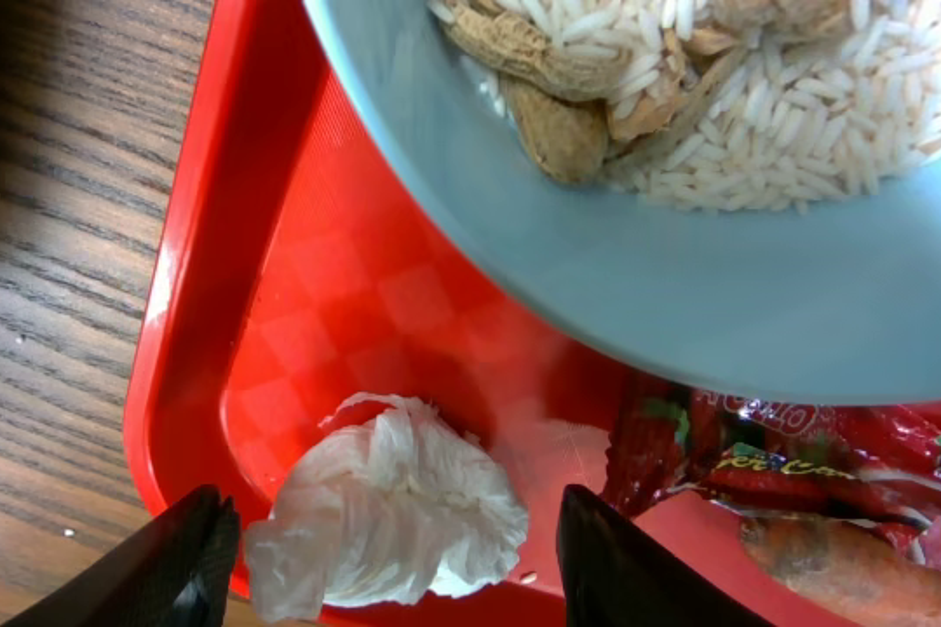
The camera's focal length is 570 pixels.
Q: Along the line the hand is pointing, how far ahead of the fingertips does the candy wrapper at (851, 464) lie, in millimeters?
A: 17 mm
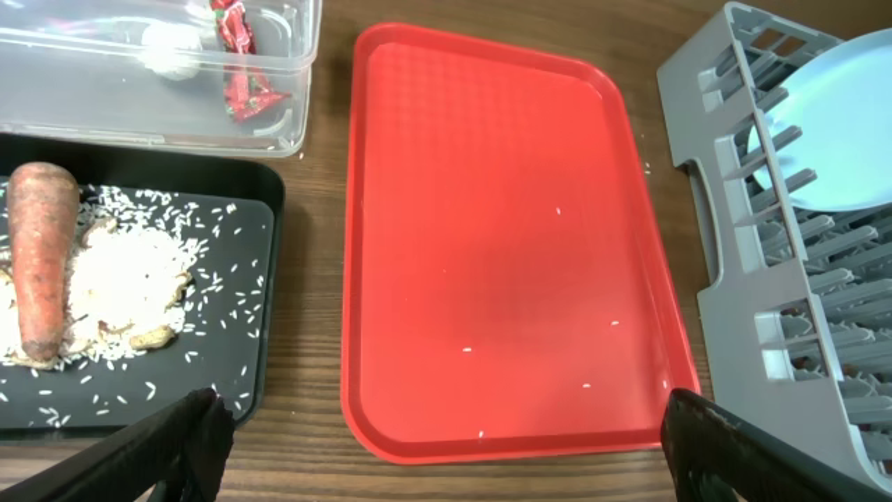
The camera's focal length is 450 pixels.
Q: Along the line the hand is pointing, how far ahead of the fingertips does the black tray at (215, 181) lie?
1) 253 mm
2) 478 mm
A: 1
